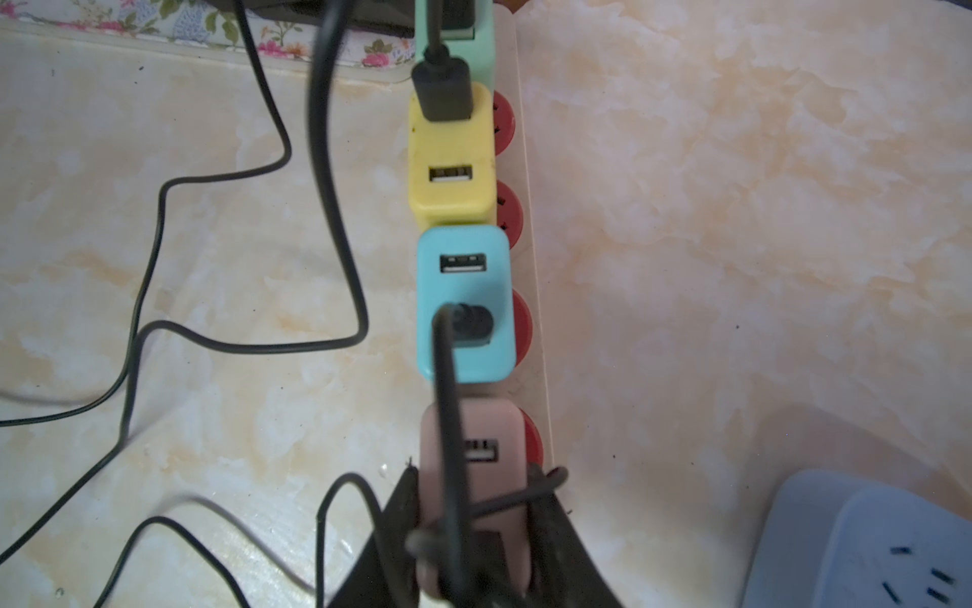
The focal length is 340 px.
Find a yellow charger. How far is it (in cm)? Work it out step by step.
Pixel: (450, 148)
Opposite edges: (408, 158), (494, 154)
Size in the image = sqrt((494 - 408)^2 + (158 - 154)^2) = 86 px
Real size: about 2.5 cm
Distance from the camera = focal length * real size / size in the image = 340 * 2.5 / 86 = 9.9 cm
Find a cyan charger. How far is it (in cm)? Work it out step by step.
Pixel: (463, 254)
Opposite edges: (416, 305), (511, 302)
Size in the image = sqrt((511 - 416)^2 + (305 - 302)^2) = 95 px
Real size: about 2.5 cm
Distance from the camera = focal length * real size / size in the image = 340 * 2.5 / 95 = 8.9 cm
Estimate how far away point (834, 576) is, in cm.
12.1
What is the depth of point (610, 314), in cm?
17.2
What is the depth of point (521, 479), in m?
0.081
